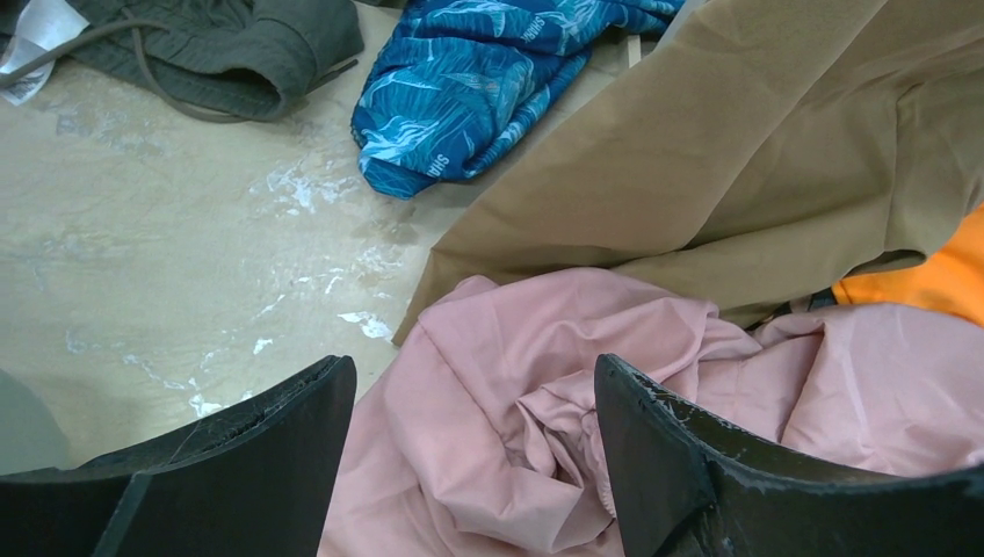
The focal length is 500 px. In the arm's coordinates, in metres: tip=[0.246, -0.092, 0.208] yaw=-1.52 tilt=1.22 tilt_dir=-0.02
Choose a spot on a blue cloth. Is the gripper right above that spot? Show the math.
Blue cloth: pixel (483, 58)
Where the gripper would land: (439, 419)
Offset right in the picture ≈ 0.019 m
Offset up in the picture ≈ 0.248 m
Picture right, in the arm's axes = (cos(yaw), sin(yaw)) = (cos(-1.52), sin(-1.52)) = (0.051, -0.999)
Picture up, in the arm's axes = (-sin(yaw), cos(yaw)) = (0.999, 0.051)
Move = offset right × picture right + offset up × picture up = 0.019 × (0.051, -0.999) + 0.248 × (0.999, 0.051) = (0.249, -0.006) m
Goal = tip + move = (0.246, -0.092) + (0.249, -0.006) = (0.495, -0.098) m
Length of the move = √(0.249² + (-0.006)²) = 0.249 m
Lined up (within 0.02 m)? 0.249 ≥ 0.02, so no
